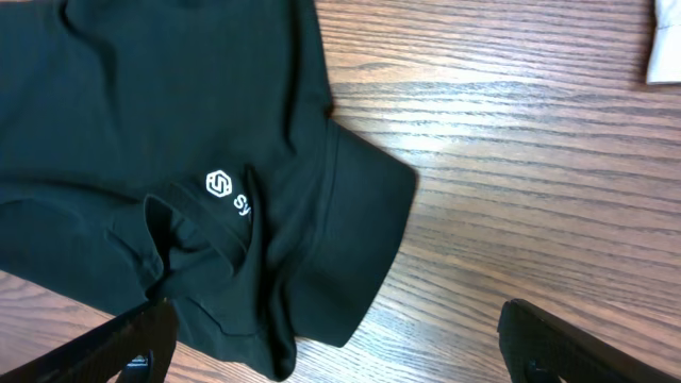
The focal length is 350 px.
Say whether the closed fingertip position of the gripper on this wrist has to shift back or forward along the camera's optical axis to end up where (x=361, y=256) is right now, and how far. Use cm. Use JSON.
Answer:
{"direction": "forward", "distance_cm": 15.9}

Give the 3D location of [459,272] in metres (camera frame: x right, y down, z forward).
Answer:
(0.083, 0.057, 0.235)

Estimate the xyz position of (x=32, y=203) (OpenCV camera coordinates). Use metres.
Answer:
(-0.327, 0.015, 0.366)

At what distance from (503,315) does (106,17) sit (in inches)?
14.64

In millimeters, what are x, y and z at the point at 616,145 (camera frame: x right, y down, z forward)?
(163, -26, 200)

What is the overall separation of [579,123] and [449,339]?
0.536ft

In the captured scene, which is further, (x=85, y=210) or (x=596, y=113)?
(x=85, y=210)

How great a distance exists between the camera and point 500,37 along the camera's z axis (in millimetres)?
214

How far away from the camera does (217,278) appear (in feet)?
0.870

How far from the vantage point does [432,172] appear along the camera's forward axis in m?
0.235

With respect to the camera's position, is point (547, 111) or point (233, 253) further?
point (233, 253)

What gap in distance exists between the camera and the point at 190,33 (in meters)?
0.279

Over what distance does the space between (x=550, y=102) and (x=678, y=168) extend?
2.98 inches

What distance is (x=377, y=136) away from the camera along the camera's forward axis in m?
0.244

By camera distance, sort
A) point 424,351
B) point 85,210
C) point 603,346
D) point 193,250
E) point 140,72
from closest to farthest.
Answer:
point 603,346
point 424,351
point 193,250
point 140,72
point 85,210

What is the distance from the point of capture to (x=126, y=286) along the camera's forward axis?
13.17 inches

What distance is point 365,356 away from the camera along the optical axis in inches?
10.34

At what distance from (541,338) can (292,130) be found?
0.208m

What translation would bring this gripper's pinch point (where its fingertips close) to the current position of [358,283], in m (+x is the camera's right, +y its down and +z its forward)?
(0.016, 0.035, 0.162)

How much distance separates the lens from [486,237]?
0.227 m

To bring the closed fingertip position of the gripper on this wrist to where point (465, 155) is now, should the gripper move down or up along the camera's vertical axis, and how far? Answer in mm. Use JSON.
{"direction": "up", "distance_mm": 57}

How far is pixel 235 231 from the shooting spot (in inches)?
9.53

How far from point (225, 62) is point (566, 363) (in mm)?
278

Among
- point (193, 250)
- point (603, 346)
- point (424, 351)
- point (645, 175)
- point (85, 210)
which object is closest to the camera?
point (603, 346)

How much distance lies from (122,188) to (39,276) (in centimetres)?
15.9

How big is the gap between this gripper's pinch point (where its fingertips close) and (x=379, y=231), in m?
0.156

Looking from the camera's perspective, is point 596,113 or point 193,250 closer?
point 596,113
